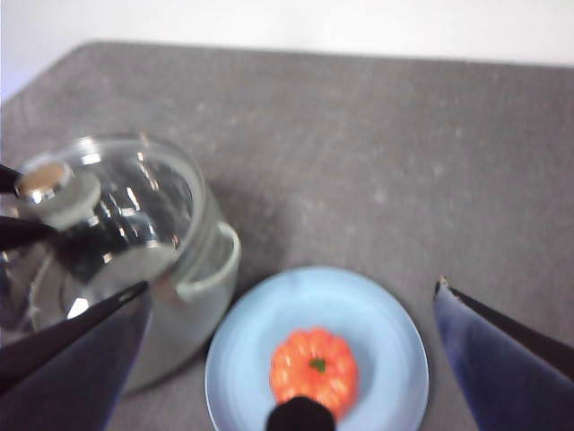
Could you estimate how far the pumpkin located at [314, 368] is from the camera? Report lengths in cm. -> About 33 centimeters
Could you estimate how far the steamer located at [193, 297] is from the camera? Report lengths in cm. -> About 33 centimeters
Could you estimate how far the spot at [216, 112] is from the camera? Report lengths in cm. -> About 67 centimeters
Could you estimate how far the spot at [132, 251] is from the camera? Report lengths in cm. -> About 49 centimeters
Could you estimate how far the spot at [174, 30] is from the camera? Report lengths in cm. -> About 84 centimeters
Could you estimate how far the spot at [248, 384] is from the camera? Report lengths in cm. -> About 38 centimeters
